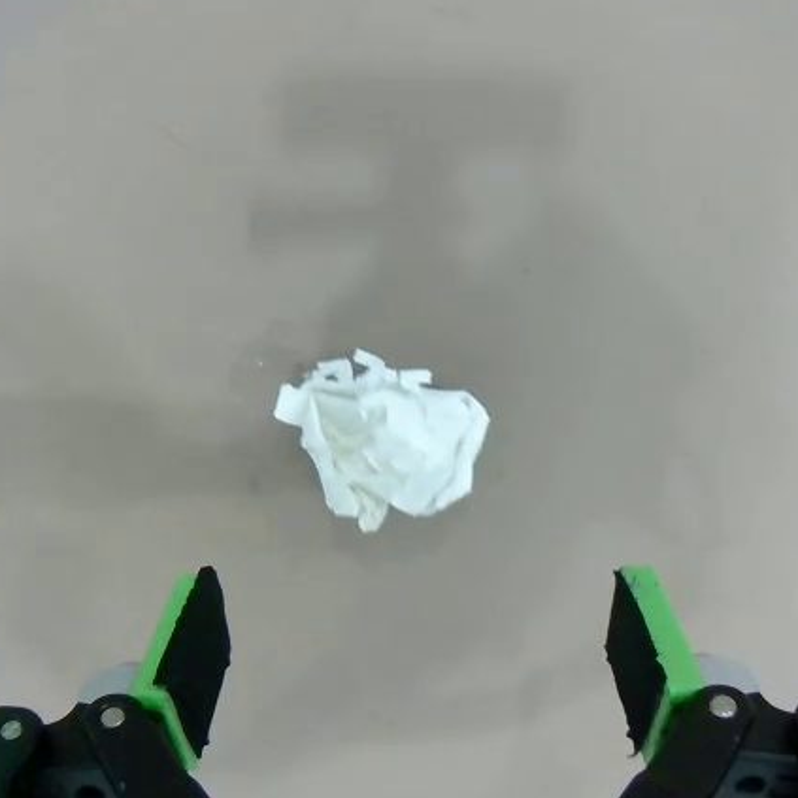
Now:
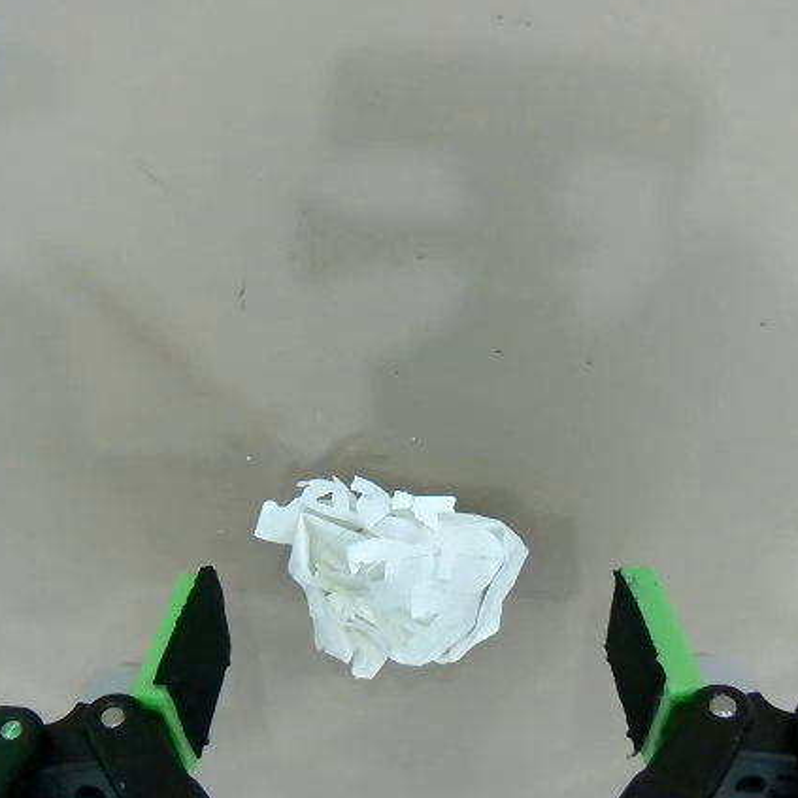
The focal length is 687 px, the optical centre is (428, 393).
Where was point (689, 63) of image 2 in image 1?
[587, 41]
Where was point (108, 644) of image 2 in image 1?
[133, 551]
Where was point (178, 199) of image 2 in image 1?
[198, 157]
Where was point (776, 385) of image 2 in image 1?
[670, 280]
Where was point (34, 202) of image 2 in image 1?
[72, 166]
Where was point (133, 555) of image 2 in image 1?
[158, 461]
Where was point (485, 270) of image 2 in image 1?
[441, 201]
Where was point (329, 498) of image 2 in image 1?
[334, 376]
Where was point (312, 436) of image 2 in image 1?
[311, 340]
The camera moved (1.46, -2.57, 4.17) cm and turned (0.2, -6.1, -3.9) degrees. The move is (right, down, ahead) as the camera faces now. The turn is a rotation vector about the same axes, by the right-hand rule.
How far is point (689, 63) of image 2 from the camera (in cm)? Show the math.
Same point in image 1: (587, 41)
Lens distortion: too large to triangulate
Depth by eye ≈ 12.7 cm
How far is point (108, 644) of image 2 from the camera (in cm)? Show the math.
Same point in image 1: (133, 551)
Lens distortion: too large to triangulate
Depth by eye ≈ 17.5 cm
